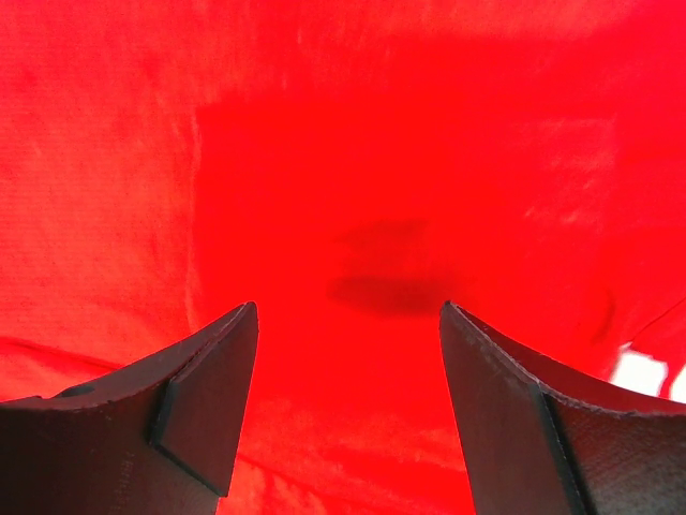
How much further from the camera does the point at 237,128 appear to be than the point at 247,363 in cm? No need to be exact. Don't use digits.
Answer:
Three centimetres.
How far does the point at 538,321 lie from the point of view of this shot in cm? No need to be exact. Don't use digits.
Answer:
Eighteen centimetres.
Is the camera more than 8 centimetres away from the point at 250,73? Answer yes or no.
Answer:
Yes.
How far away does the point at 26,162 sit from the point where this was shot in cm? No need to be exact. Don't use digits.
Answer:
Eighteen centimetres.
